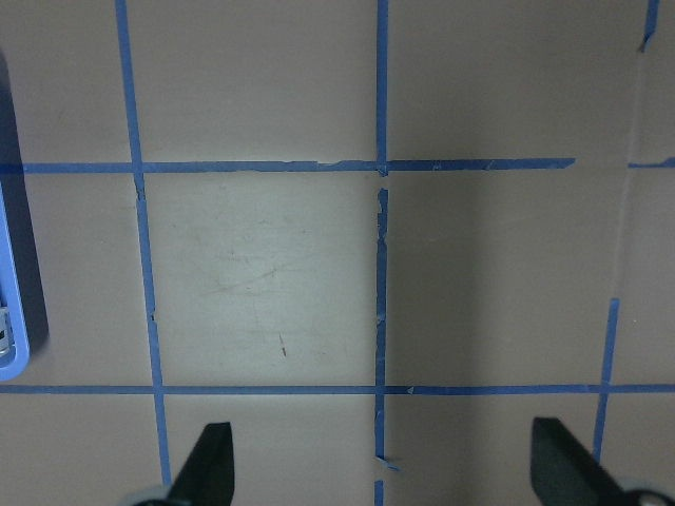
Find the depth of the spot at (x=276, y=181).
Answer:
around 48.1 centimetres
distance camera the spot at (x=350, y=142)
Answer:
around 47.2 centimetres
Estimate the real-world distance between the spot at (x=484, y=217) and the spot at (x=276, y=181).
Answer:
around 20.9 centimetres
